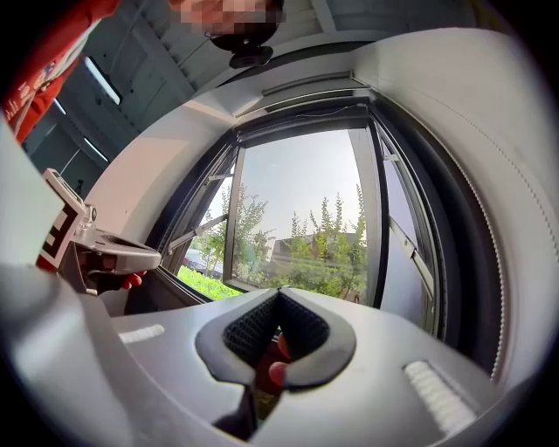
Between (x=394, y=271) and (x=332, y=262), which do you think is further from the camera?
(x=332, y=262)

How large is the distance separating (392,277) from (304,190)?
0.452m

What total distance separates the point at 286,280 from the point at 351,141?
2.148ft

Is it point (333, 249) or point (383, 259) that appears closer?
point (383, 259)

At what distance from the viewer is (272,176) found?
1.964 ft

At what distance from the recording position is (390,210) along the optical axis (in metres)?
0.357

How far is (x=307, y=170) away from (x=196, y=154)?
48.0 cm

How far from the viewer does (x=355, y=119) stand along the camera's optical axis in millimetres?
428

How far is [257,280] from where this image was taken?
1.927 ft

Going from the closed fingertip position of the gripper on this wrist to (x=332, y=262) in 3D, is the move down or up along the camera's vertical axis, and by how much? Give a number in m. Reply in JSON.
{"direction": "down", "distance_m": 0.089}

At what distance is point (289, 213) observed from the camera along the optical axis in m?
0.552

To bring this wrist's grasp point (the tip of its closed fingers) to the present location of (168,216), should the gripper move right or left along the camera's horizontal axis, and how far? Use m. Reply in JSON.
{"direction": "left", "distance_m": 0.377}

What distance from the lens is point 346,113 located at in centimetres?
42.6

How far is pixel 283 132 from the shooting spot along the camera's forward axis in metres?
0.569

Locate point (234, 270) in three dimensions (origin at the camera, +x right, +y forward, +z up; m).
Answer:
(-0.228, 0.644, -0.233)

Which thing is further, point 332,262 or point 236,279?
point 236,279

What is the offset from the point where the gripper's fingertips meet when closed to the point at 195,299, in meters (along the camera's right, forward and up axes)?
(-0.149, 0.097, -0.085)

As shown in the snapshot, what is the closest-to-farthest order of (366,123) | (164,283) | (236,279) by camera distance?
1. (164,283)
2. (366,123)
3. (236,279)

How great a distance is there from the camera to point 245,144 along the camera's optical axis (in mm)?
666

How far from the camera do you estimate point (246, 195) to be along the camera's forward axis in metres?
0.647

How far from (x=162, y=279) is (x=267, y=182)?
0.545 m

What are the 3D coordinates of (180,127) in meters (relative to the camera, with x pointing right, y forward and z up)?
(-0.382, 0.374, 0.381)

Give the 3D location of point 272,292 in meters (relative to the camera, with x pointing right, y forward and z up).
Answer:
(-0.005, 0.101, -0.055)

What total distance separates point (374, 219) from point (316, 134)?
448mm

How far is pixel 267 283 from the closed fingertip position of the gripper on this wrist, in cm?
50.4

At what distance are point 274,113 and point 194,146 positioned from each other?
0.400 meters

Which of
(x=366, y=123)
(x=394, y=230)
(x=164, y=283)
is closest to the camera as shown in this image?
(x=164, y=283)
